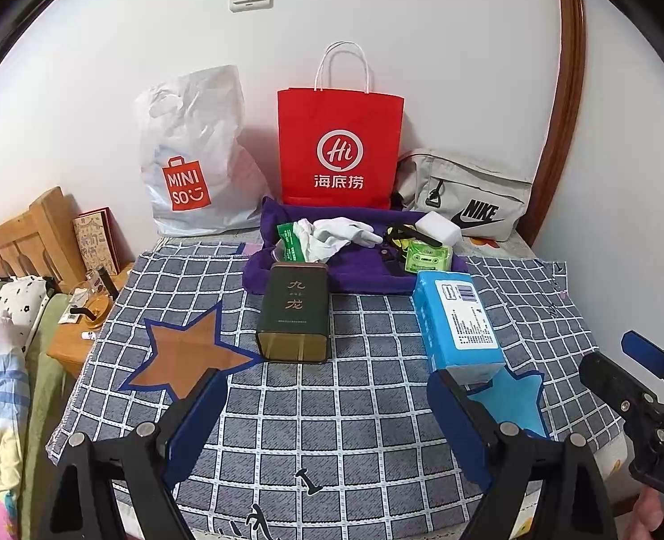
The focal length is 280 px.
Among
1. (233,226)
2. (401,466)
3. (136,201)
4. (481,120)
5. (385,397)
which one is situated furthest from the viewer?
(136,201)

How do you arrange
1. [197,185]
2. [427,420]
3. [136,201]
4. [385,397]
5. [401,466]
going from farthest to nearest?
[136,201] → [197,185] → [385,397] → [427,420] → [401,466]

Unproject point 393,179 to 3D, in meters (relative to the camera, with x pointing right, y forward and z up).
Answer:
(0.123, 0.524, 0.183)

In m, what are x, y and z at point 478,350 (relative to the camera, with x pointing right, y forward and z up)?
(0.173, 0.279, -0.090)

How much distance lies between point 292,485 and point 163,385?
0.20 m

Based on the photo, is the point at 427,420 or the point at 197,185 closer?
the point at 427,420

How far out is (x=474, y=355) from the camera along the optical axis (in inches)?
10.79

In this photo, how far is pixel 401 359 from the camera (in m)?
0.33

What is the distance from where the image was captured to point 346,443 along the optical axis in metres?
0.24

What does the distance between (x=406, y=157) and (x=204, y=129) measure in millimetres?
402

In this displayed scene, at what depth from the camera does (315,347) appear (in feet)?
0.98

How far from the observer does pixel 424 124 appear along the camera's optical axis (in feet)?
1.82

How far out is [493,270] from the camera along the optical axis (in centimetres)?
49.4

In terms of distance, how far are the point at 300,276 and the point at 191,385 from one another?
0.633ft

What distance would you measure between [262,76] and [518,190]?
63.2cm

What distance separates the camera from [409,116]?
1.787 feet

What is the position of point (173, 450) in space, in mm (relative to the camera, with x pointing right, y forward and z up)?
(-46, 57, -51)

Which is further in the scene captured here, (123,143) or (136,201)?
(136,201)

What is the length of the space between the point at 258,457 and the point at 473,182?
0.61 meters

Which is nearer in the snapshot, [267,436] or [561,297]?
[267,436]

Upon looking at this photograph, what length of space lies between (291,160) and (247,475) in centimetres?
50.2

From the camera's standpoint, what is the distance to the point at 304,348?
0.982 feet

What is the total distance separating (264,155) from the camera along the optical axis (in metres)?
0.58
